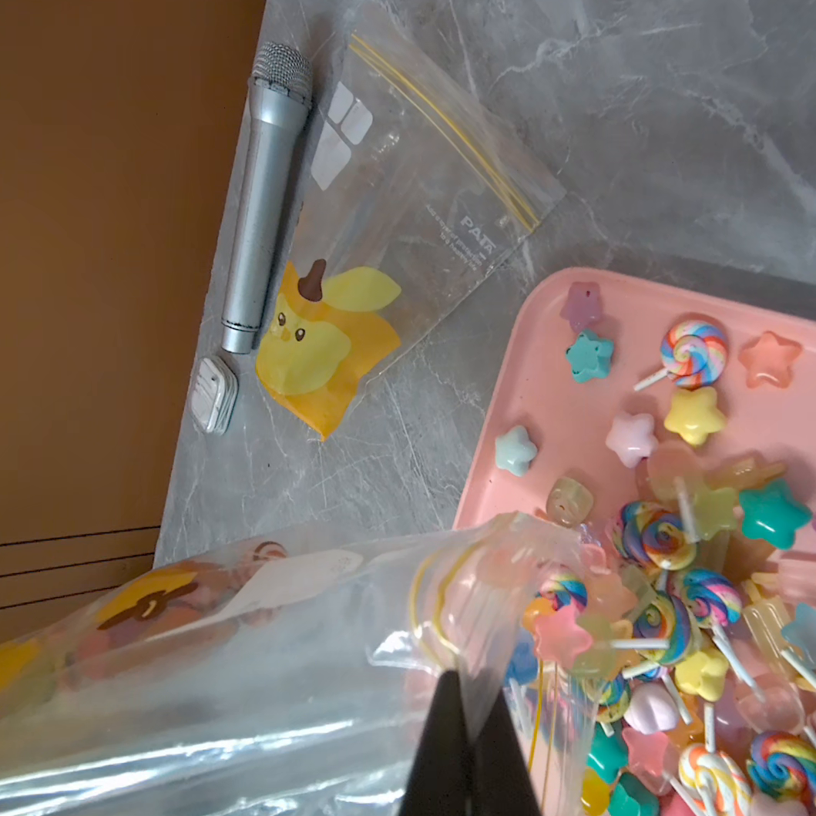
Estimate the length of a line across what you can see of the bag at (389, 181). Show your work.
Physical size ≈ 16.2 cm
Opposite edges: (274, 305), (470, 96)
Apparent size = √((470 − 274)² + (305 − 96)²) = 287 px
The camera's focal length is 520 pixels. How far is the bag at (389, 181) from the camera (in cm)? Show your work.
Depth = focal length × physical size / apparent size = 520 × 16.2 / 287 = 29.4 cm
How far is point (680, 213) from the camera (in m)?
0.24
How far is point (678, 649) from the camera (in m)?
0.20
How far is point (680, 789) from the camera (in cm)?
21.2
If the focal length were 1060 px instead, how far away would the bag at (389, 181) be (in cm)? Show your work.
Depth = focal length × physical size / apparent size = 1060 × 16.2 / 287 = 59.8 cm
